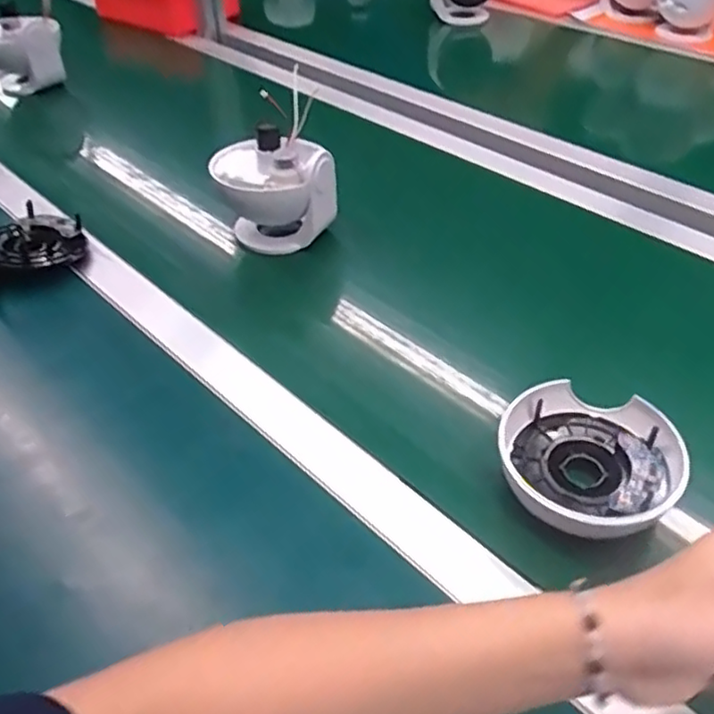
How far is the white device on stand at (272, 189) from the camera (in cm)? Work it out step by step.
Edges: (270, 124), (270, 255)
Real size ~ 13.2 cm
Size in pixels = 255 - 124 = 131 px
Focal length ~ 680 px
Depth = focal length * real size / size in pixels = 680 * 13.2 / 131 = 68.5 cm
